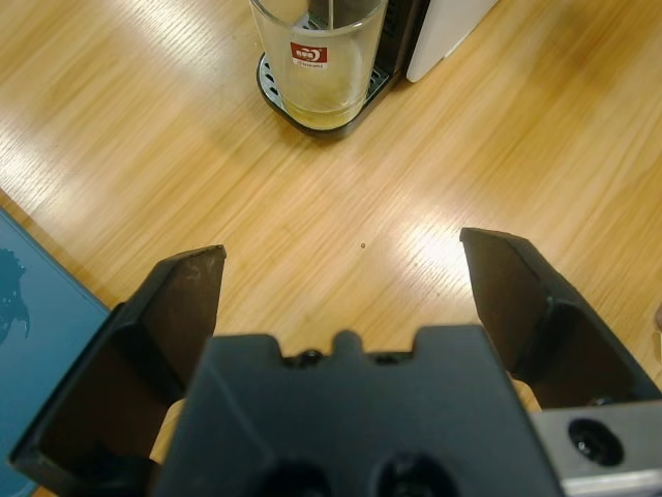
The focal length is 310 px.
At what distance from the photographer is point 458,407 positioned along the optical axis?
1.77 inches

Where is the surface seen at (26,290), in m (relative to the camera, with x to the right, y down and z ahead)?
(-0.228, 0.016, 0.219)

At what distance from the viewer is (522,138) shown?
0.824ft

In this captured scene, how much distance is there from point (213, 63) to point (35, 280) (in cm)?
21.4

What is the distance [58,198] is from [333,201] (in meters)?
0.209

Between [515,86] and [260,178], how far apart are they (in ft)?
0.744

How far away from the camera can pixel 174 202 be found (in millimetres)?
233

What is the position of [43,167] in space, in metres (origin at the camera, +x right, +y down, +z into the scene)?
(-0.227, -0.078, 0.232)

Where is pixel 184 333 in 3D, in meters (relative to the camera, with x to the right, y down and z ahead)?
(-0.045, 0.019, 0.090)

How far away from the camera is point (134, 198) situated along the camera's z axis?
23.2cm

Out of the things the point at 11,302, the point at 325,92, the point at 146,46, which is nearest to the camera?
the point at 325,92

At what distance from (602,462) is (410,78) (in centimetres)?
26.5

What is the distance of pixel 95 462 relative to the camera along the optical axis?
6.1cm

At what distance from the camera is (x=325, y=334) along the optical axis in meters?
0.227

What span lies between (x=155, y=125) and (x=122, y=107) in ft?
0.103

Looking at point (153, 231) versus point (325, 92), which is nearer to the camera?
point (325, 92)

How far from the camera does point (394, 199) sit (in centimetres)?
24.1

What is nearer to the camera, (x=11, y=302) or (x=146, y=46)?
(x=11, y=302)

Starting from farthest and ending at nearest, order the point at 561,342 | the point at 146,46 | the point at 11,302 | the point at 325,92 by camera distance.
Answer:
1. the point at 146,46
2. the point at 11,302
3. the point at 325,92
4. the point at 561,342

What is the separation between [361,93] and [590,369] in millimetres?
196

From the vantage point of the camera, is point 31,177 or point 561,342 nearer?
point 561,342

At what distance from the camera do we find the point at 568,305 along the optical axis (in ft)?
0.233

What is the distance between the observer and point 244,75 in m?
0.248
